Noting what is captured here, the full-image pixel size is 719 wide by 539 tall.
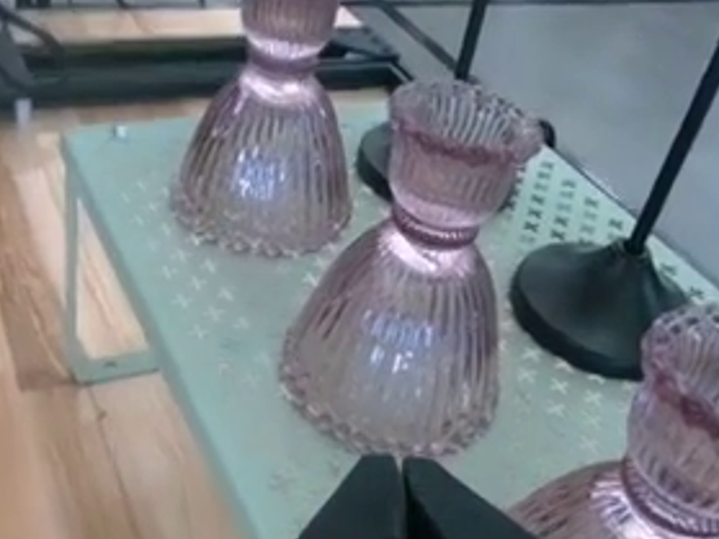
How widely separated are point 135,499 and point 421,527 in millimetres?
311

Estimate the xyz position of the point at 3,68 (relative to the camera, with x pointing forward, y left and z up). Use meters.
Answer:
(0.600, 0.253, 0.142)

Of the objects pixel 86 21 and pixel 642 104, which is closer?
pixel 86 21

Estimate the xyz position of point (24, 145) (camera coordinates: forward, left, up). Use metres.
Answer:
(0.579, 0.232, 0.085)

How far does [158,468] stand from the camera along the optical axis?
0.382m

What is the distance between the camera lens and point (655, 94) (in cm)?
313.6

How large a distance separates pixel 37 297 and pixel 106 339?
0.052 meters

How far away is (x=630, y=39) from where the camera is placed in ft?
11.574

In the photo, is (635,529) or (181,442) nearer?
(635,529)

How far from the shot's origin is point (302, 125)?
29.4 centimetres

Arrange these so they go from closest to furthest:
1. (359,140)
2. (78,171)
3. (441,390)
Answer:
1. (441,390)
2. (78,171)
3. (359,140)

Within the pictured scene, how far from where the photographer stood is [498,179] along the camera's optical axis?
207 millimetres

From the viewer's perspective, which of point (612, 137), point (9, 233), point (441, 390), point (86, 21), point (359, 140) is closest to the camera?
point (441, 390)

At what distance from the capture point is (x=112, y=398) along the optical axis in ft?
1.347

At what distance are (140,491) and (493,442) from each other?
0.190 m

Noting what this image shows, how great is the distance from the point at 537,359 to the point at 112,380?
232 millimetres

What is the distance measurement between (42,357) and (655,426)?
34.7cm

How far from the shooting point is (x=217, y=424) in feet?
0.765

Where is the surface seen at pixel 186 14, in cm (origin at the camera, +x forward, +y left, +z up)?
(80.2, 16.2, 23.6)

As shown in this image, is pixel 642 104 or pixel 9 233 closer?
pixel 9 233

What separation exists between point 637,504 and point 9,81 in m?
0.558

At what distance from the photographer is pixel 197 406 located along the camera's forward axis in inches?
9.34

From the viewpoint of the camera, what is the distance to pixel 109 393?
41.3cm
